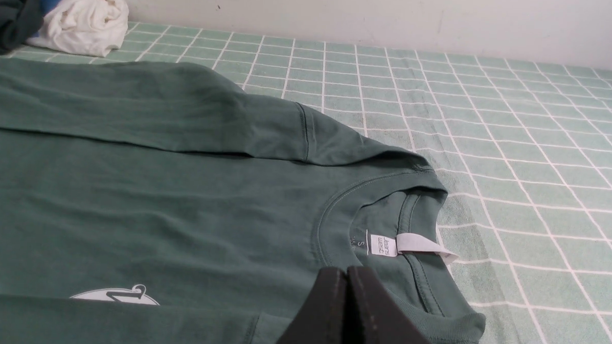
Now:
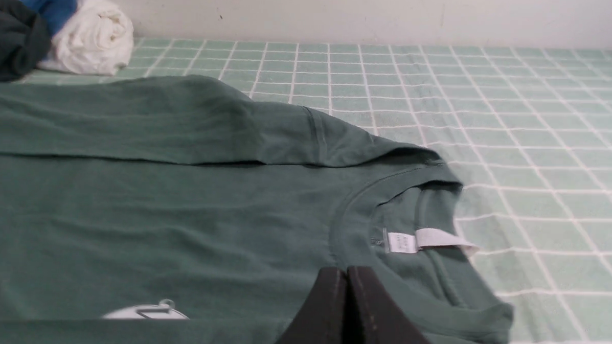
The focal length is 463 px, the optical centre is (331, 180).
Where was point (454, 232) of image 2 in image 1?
[435, 239]
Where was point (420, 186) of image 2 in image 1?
[405, 191]
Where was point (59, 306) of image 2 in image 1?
[30, 284]
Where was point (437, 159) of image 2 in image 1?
[425, 165]
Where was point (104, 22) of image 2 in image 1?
[99, 4]
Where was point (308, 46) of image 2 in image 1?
[304, 42]
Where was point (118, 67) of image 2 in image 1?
[110, 49]
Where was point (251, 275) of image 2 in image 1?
[229, 267]
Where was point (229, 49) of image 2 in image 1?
[225, 39]
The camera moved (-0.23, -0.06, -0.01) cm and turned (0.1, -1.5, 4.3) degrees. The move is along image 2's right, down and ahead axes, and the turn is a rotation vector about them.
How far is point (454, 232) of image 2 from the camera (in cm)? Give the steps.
Same point in image 1: (435, 239)
Lens distortion: small
Corrected for the turn = (435, 239) rotated by (-0.1, 1.5, -4.3) degrees = (452, 232)
Parallax in x = 452 − 454 = -2 px, too small to triangulate
Depth ≈ 36.1 cm
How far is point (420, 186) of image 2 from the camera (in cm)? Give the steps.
Same point in image 1: (405, 191)
Lens distortion: small
Corrected for the turn = (405, 191) rotated by (-0.1, 1.5, -4.3) degrees = (418, 186)
Parallax in x = 418 − 420 = -2 px, too small to triangulate
Depth ≈ 40.9 cm
